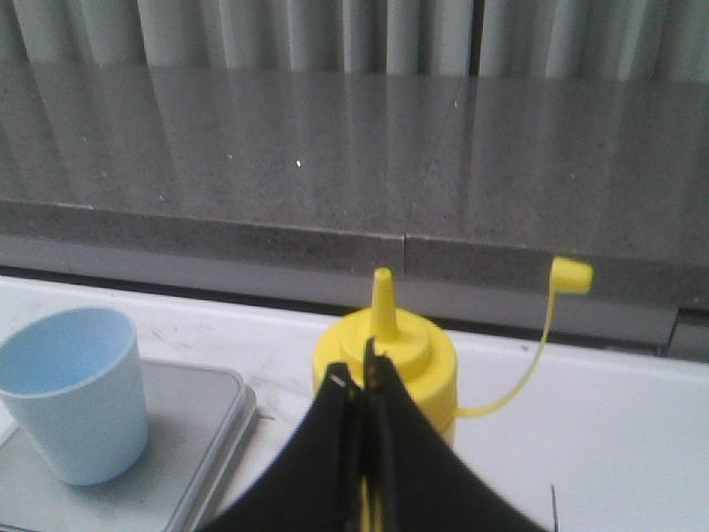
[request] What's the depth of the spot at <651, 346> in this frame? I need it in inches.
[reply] 19 in
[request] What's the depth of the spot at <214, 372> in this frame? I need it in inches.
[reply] 16 in
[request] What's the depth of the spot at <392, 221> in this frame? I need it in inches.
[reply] 19 in
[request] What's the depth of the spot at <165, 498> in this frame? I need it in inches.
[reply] 13 in
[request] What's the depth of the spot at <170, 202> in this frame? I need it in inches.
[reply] 21 in
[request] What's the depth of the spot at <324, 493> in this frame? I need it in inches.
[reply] 3 in
